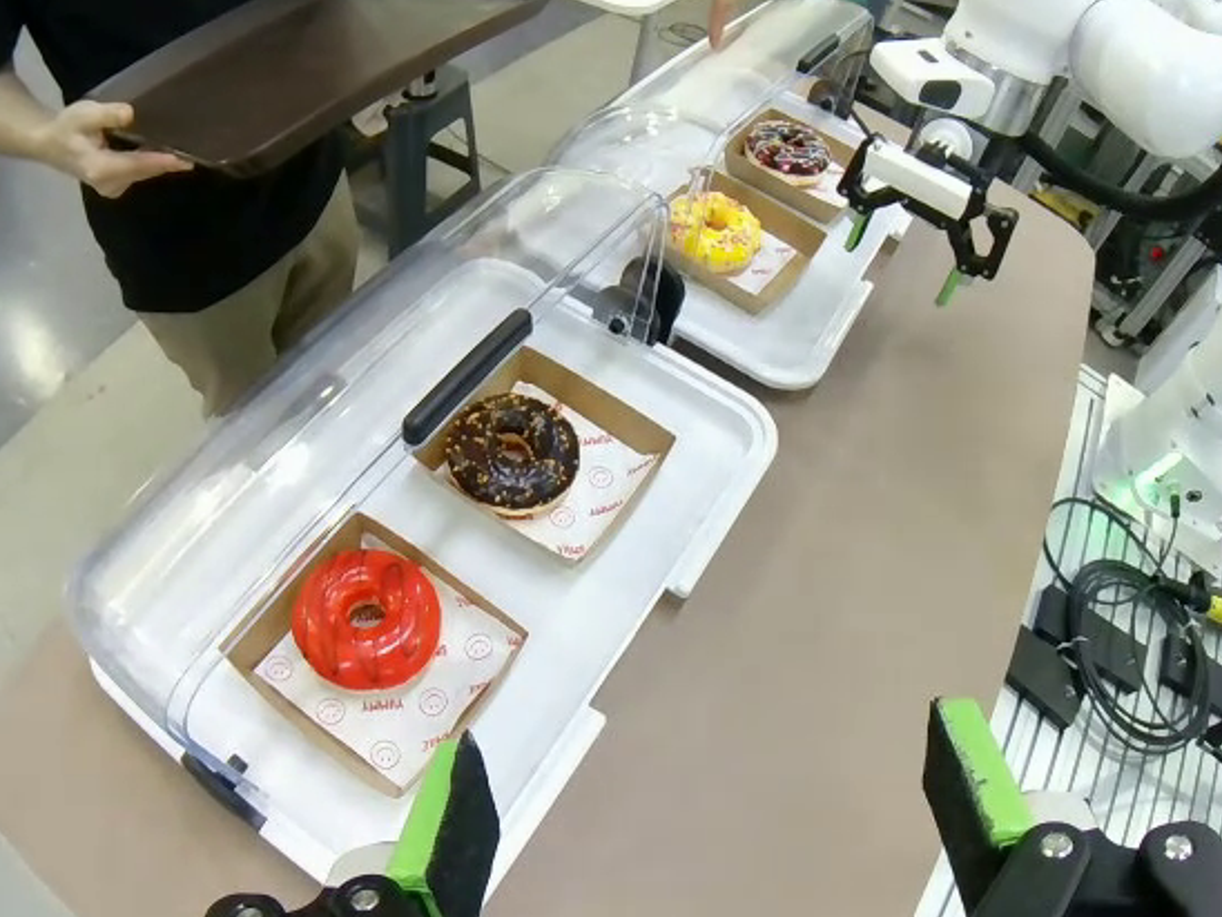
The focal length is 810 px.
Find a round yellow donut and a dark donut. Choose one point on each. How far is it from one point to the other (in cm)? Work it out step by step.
Round yellow donut: at (721, 244), depth: about 70.2 cm
Dark donut: at (513, 454), depth: about 55.1 cm
Offset in the image plane: about 25.6 cm
Depth offset = 70.2 - 55.1 = 15.1 cm
Distance = sqrt(offset in the image plane^2 + depth offset^2) = sqrt(25.6^2 + 15.1^2) = 29.7 cm
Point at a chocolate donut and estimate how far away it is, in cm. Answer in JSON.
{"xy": [781, 148], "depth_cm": 79.4}
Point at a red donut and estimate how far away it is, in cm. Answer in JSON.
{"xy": [364, 610], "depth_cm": 47.7}
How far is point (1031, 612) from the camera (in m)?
0.766
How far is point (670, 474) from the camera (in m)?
0.594
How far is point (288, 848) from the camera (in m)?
0.399
